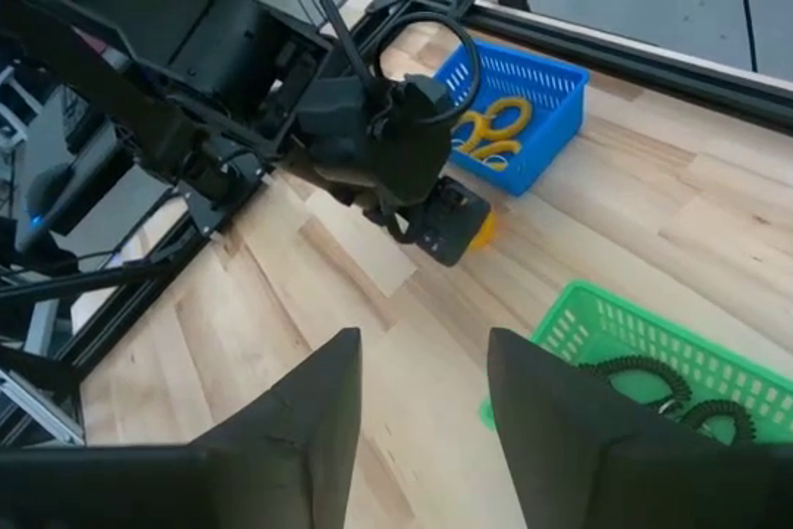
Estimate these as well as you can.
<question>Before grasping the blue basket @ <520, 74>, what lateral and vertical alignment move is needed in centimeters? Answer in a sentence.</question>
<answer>Aligning the claw with the blue basket @ <520, 74> in the end effector's frame takes 11.8 cm right and 6.9 cm up.</answer>
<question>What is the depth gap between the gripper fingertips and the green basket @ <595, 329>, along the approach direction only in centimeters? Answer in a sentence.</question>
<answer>The forward offset of the green basket @ <595, 329> from the gripper's fingertips along the gripper's axis is 20.4 cm.</answer>
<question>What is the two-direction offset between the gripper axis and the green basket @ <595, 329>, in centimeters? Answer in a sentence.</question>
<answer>In gripper coordinates, pointing the fingers straight at the green basket @ <595, 329> calls for a shift of 13.9 cm right and 10.4 cm down.</answer>
